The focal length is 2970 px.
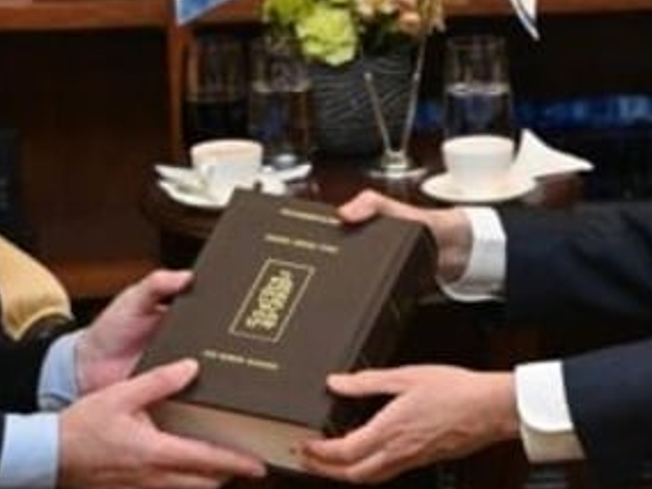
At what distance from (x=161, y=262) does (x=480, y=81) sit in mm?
579

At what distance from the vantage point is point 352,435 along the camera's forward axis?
8.92ft

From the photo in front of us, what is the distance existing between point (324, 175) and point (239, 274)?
31.9 inches

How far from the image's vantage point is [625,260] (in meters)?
3.12

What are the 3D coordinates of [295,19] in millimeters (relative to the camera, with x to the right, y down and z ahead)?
(-38, -275, 3623)

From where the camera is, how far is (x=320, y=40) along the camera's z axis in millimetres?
3598

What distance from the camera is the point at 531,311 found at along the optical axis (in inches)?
124

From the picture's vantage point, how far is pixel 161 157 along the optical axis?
4284mm

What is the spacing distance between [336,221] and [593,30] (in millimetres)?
1457

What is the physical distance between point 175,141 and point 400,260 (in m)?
1.25

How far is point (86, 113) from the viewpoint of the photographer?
4283mm

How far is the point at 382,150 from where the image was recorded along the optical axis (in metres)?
3.69

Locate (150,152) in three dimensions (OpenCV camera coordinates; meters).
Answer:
(-0.25, -0.13, 4.30)

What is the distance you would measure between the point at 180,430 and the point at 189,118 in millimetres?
1042

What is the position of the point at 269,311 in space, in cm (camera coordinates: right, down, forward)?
(-5, 6, 279)

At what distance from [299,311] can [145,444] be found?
0.21m

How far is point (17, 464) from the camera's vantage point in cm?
266

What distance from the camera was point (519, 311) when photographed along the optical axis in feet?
10.3
